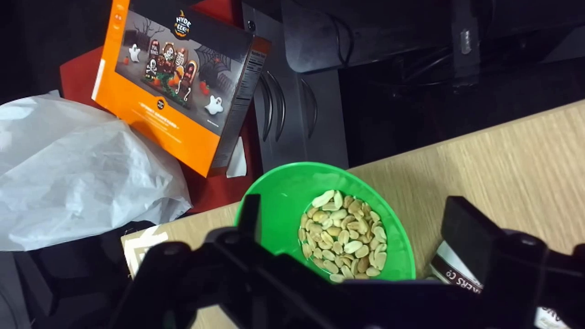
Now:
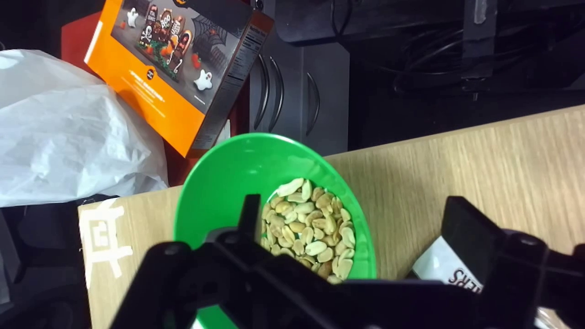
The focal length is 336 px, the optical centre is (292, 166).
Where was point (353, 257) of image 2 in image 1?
[386, 250]
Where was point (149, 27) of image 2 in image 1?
[153, 61]
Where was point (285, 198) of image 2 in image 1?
[320, 208]
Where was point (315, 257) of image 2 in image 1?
[353, 254]
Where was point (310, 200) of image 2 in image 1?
[342, 207]
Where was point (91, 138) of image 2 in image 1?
[116, 171]
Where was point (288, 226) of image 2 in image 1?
[326, 231]
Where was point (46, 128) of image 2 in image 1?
[75, 168]
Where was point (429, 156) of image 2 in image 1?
[438, 160]
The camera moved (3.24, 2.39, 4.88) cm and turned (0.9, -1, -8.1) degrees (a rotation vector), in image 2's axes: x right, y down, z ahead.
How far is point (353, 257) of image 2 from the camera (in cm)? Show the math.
In image 1: (386, 250)
Lens distortion: small
Corrected for the turn = (386, 250) rotated by (-0.9, 1, 8.1) degrees = (379, 269)
Disparity in x = 379 − 353 = 26 px
Pixels from centre = 379 − 292 = 87 px
Depth = (focal length × move right − pixels from centre × move ahead) ÷ disparity = (336 × 3.24 − 87 × 4.88) ÷ 26 = (1088.64 − 424.56) ÷ 26 = 664.08 ÷ 26 = 25.5 cm
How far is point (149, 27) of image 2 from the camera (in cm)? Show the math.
In image 1: (153, 61)
Lens distortion: small
Corrected for the turn = (153, 61) rotated by (-0.9, 1, 8.1) degrees = (176, 50)
Disparity in x = 176 − 149 = 27 px
Pixels from centre = 176 − 292 = -116 px
Depth = (focal length × move right − pixels from centre × move ahead) ÷ disparity = (336 × 3.24 − (-116) × 4.88) ÷ 27 = (1088.64 − (-566.08)) ÷ 27 = 1654.72 ÷ 27 = 61.3 cm
